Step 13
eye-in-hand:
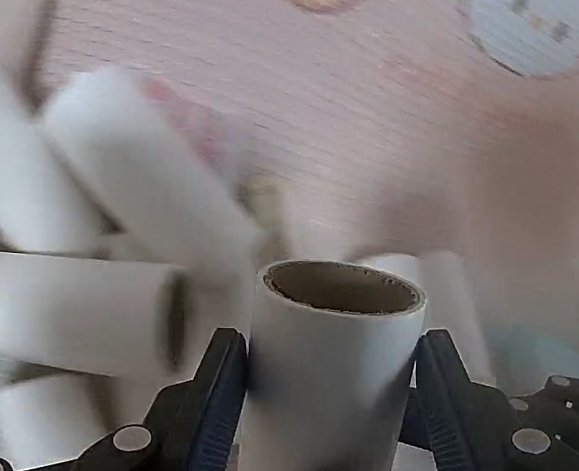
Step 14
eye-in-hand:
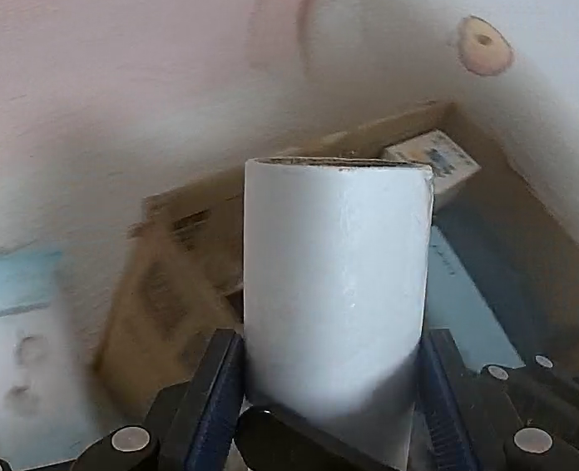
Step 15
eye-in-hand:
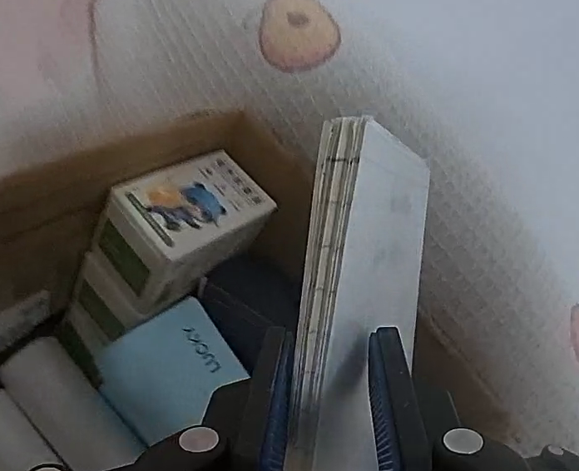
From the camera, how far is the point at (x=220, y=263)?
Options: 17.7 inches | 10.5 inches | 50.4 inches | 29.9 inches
10.5 inches
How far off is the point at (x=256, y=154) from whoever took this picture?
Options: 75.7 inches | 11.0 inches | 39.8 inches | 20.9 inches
11.0 inches
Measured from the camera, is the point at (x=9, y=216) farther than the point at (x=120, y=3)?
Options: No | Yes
No
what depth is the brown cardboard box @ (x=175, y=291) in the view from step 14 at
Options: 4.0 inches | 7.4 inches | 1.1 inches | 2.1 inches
7.4 inches
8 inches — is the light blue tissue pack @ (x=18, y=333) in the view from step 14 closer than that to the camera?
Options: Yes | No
No
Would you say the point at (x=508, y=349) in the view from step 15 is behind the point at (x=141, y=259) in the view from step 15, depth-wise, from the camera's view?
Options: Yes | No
Yes
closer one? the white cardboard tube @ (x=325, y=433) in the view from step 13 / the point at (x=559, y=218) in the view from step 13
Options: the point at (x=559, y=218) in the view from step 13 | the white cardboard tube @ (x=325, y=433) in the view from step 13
the white cardboard tube @ (x=325, y=433) in the view from step 13
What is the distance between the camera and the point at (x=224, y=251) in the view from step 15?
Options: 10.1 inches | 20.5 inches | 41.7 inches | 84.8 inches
10.1 inches
